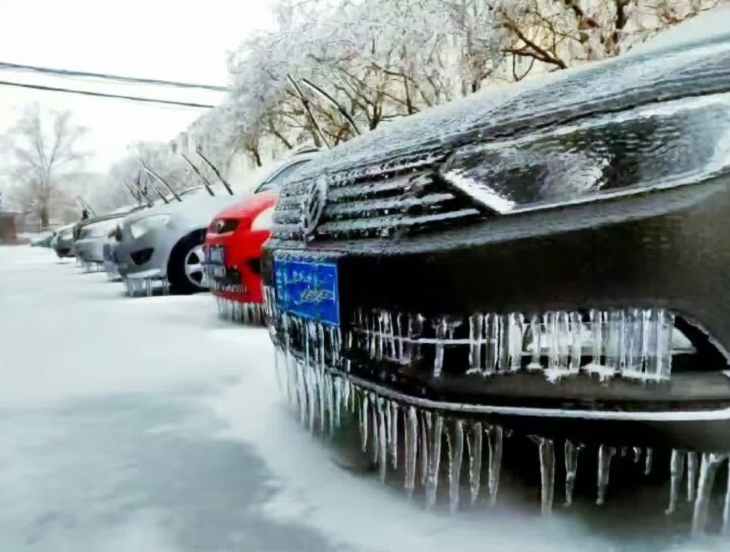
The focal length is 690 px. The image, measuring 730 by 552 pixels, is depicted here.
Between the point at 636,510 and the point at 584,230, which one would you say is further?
the point at 636,510

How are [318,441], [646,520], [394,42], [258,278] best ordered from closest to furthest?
[646,520] → [318,441] → [258,278] → [394,42]

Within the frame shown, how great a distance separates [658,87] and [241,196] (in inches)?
178

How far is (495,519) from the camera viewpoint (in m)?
1.47

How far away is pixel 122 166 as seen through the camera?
107ft

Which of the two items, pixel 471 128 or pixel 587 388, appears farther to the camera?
pixel 471 128

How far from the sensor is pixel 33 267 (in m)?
13.8

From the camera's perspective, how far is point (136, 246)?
19.6 ft

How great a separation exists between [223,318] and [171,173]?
16881mm

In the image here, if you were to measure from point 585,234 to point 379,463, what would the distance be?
872mm

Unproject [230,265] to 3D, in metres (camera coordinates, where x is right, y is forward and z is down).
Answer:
(-0.81, 4.18, -0.07)

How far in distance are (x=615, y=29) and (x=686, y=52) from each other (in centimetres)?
826

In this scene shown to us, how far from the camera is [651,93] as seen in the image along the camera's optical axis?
126cm

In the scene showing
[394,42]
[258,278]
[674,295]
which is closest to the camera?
[674,295]

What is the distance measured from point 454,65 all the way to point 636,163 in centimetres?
967

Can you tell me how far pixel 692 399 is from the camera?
3.84ft

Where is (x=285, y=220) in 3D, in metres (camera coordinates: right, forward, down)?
(-0.25, 2.21, -0.18)

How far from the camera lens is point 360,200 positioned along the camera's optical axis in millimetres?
1626

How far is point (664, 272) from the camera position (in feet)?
3.86

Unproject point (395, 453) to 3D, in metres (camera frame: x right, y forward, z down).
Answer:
(0.07, 1.63, 0.42)

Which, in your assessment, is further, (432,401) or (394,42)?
(394,42)

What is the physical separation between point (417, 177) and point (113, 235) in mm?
6252

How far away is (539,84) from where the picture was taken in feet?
5.98
